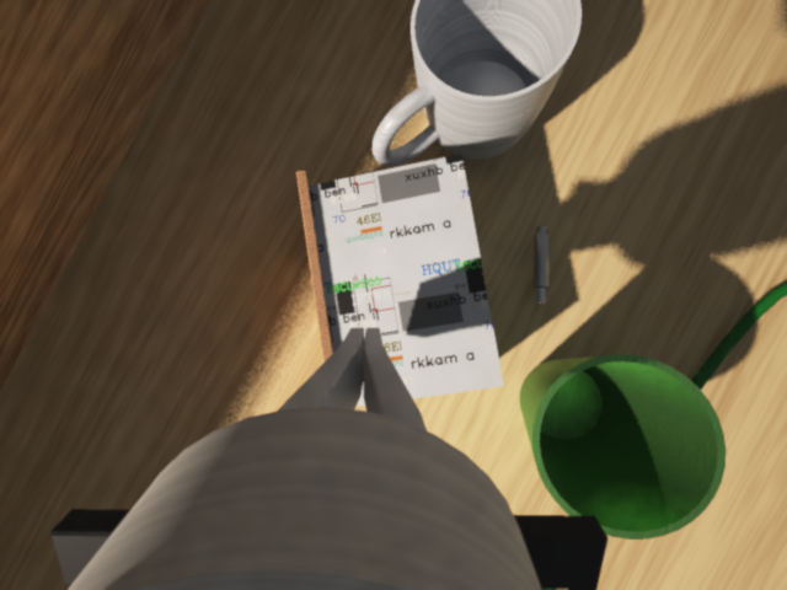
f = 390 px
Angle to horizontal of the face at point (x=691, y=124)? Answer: About 0 degrees
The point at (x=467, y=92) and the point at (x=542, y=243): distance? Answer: About 0.116m
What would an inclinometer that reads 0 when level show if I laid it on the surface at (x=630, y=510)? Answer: About 83 degrees
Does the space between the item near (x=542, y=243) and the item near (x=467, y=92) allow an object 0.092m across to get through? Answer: No
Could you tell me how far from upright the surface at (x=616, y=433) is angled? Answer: About 7 degrees
